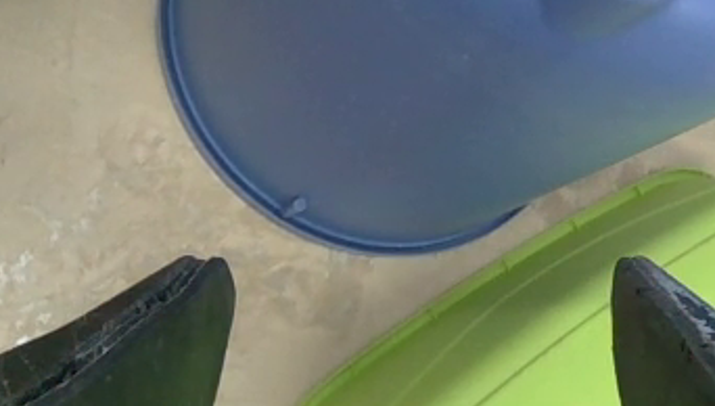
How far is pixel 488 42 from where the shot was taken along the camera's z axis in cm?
25.4

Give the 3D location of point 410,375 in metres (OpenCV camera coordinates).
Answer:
(0.025, 0.077, 0.413)

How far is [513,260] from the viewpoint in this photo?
469 millimetres

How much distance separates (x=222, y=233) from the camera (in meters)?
0.453

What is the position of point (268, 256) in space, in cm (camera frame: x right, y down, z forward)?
(-4.2, 2.5, 45.8)

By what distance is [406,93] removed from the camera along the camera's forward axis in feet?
0.983

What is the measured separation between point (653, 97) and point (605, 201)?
0.241m

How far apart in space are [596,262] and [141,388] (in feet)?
1.189

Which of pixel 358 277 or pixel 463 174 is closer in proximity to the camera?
pixel 463 174

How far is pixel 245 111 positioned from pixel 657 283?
0.980 ft

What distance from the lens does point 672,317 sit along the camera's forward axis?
109 millimetres

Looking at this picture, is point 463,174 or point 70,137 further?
point 70,137

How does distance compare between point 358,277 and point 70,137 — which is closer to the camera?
point 70,137

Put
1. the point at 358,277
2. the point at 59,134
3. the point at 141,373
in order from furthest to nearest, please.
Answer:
the point at 358,277 → the point at 59,134 → the point at 141,373

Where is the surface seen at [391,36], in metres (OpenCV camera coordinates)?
(0.011, -0.052, 0.281)

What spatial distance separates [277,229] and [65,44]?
0.439 feet

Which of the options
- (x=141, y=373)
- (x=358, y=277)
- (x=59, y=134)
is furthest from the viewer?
(x=358, y=277)

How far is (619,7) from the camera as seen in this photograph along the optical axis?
0.222 m

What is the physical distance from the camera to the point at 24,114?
0.431m

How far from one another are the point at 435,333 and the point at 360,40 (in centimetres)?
18.5

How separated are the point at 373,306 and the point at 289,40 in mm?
180

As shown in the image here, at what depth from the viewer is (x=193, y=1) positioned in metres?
0.415

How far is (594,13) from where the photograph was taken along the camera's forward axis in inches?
8.93
